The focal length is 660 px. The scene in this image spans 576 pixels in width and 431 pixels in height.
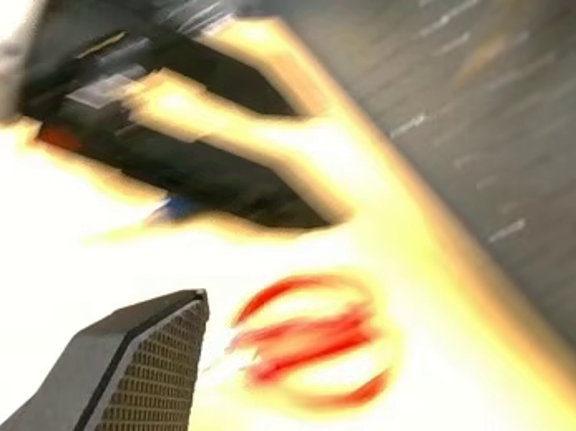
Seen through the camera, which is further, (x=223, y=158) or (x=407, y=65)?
(x=407, y=65)

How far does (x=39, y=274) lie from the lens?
0.395 m

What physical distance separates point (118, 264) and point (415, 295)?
0.586 feet

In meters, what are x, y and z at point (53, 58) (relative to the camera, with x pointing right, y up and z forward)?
(-0.064, 0.043, 0.190)

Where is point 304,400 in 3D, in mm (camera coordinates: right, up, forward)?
(9, -94, 328)

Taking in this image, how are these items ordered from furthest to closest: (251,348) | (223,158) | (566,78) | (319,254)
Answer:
(319,254), (251,348), (566,78), (223,158)

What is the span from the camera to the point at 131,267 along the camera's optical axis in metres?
0.401

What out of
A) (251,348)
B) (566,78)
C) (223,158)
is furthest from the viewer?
(251,348)

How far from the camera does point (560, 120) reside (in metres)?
0.308

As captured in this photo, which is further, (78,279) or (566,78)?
(78,279)

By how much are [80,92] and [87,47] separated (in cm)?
1.3

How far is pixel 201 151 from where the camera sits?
20.1cm

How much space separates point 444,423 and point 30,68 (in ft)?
0.800

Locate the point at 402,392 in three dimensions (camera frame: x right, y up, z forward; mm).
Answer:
(60, -92, 333)

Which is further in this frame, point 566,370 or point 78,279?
point 78,279

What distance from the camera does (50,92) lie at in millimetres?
192

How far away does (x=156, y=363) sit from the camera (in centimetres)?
8.4

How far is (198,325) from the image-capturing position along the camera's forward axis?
10.1 cm

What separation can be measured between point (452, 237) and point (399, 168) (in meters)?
0.073

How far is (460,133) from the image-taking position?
1.282 ft

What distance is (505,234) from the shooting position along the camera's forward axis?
1.202ft

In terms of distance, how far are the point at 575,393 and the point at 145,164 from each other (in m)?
0.259

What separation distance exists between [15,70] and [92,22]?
25 millimetres
